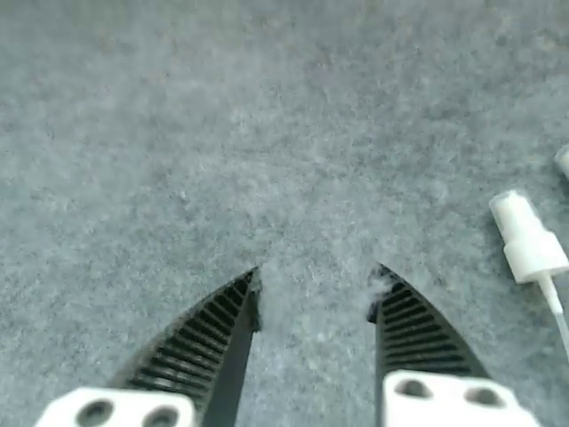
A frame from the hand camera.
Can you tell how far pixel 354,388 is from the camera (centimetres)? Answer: 19.3 cm.
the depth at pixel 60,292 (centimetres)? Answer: 25.5 cm.
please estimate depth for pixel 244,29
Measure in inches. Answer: 11.5 in.
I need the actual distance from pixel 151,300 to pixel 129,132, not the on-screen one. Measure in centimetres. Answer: 12.3 cm.
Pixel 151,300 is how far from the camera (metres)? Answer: 0.237 m.
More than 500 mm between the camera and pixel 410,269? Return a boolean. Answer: False
